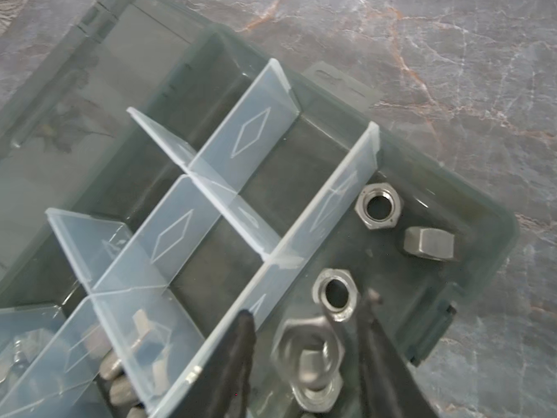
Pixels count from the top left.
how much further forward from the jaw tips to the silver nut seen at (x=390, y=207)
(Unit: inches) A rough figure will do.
3 in.

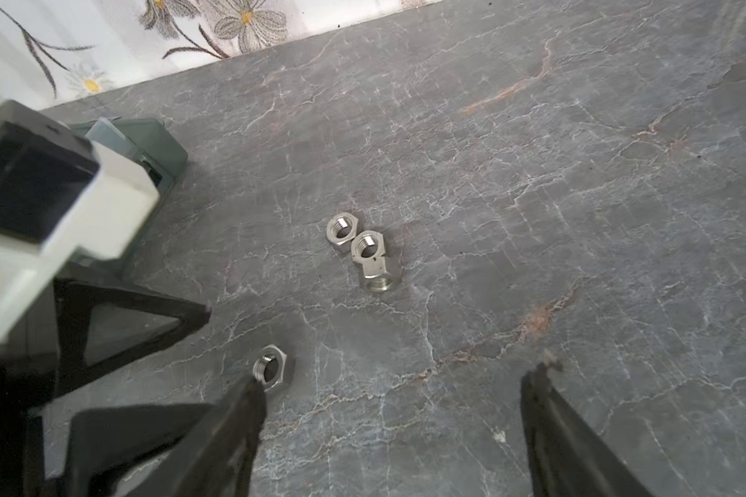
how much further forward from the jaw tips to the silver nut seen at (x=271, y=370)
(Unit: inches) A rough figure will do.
4 in.

